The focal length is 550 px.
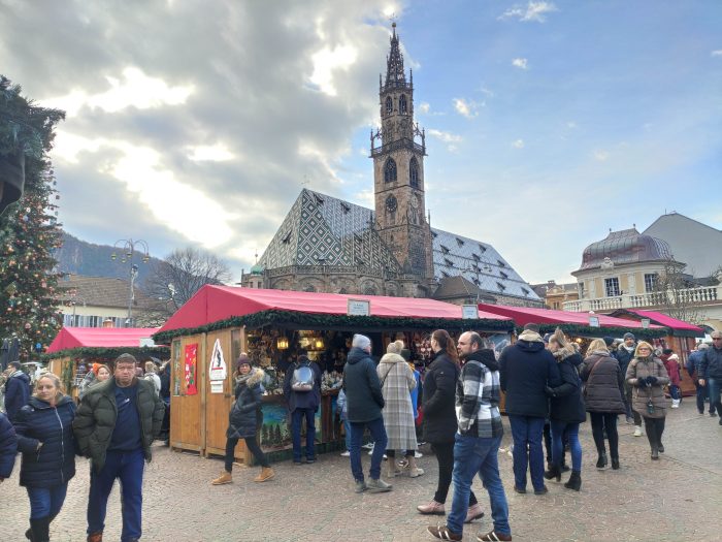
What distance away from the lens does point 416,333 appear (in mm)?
14227

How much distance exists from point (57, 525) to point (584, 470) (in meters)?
6.77

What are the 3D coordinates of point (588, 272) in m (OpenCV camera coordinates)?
(17.93, 0.08, 43.03)

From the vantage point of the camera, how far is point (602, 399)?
741cm

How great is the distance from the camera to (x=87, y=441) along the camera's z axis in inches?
190

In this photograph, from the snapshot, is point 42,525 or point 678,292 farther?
point 678,292

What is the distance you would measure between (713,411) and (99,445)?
45.2 ft

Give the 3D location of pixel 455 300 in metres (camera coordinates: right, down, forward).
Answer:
(11.03, 3.49, 63.78)

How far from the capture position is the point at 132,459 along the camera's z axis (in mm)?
4988

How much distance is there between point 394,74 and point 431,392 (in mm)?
67657

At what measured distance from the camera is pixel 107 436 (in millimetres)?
4828

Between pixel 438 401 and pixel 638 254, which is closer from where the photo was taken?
pixel 438 401

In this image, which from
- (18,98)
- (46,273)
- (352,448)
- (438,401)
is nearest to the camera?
(18,98)

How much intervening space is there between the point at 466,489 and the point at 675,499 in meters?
2.98

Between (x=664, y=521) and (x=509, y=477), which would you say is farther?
(x=509, y=477)

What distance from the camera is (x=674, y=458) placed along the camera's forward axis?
8352 millimetres

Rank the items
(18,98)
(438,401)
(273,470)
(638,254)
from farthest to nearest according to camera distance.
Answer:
(638,254) > (273,470) > (438,401) > (18,98)

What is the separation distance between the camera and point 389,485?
697 centimetres

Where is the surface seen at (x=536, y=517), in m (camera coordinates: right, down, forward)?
(1.80, 2.52, 5.59)

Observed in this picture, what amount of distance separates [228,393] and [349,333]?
4359 mm

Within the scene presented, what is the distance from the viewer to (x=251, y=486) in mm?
7602

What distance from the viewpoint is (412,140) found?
66000 mm

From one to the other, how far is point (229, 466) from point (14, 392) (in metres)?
3.73
